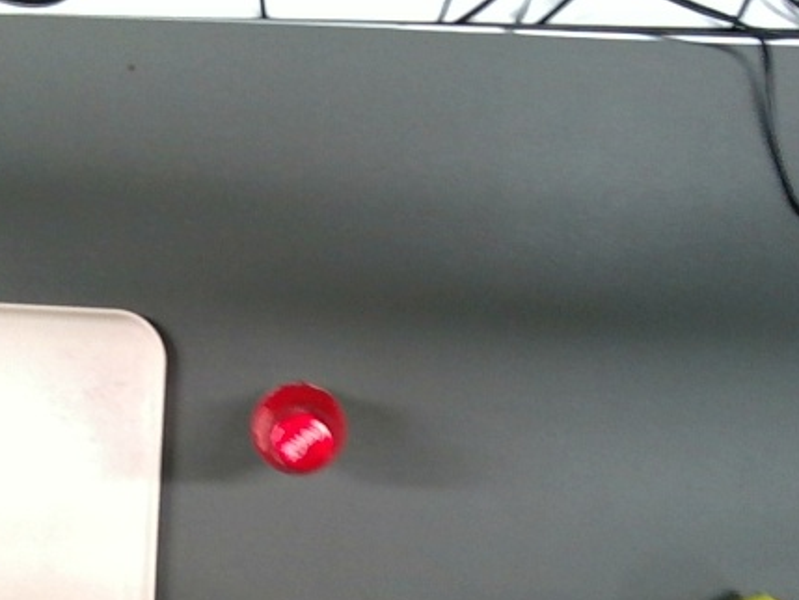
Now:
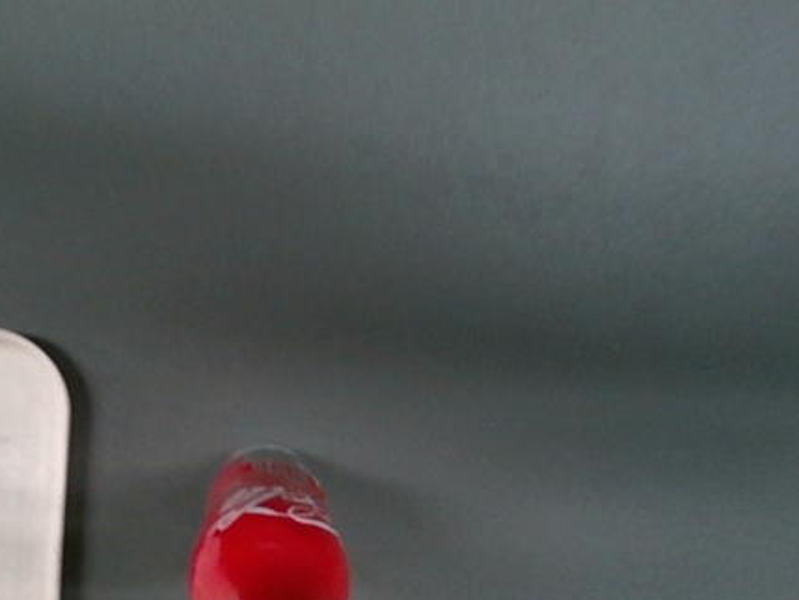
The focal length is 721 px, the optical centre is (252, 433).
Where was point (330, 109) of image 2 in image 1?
[324, 163]
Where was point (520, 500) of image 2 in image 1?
[466, 411]
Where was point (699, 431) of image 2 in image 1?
[585, 360]
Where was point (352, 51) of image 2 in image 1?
[337, 127]
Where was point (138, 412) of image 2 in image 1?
[209, 362]
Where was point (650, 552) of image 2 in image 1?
[560, 445]
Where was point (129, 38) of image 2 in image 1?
[197, 127]
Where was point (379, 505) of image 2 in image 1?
[370, 418]
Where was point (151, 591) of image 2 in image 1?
[220, 483]
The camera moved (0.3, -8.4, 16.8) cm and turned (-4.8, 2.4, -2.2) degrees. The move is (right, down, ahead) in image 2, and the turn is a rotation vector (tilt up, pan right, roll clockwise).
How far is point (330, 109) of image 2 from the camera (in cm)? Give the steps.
In image 1: (324, 163)
Lens distortion: small
Corrected for the turn = (324, 163) rotated by (4.8, -2.4, 2.2) degrees = (307, 95)
Disparity in x = 307 - 330 = -23 px
Pixels from centre = 307 - 252 = 55 px
Depth = (focal length * move right - pixels from centre * move ahead) / disparity = (721 * 0.3 - 55 * 16.8) / (-23) = (216.3 - 924) / (-23) = -707.7 / (-23) = 30.8 cm
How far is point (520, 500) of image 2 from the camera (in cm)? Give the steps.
In image 1: (466, 411)
Lens distortion: small
Corrected for the turn = (466, 411) rotated by (4.8, -2.4, 2.2) degrees = (436, 358)
Disparity in y = 358 - 500 = -142 px
Pixels from centre = 358 - 433 = -75 px
Depth = (focal length * move down - pixels from centre * move ahead) / disparity = (721 * (-8.4) - (-75) * 16.8) / (-142) = (-6056.4 - (-1260)) / (-142) = -4796.4 / (-142) = 33.8 cm
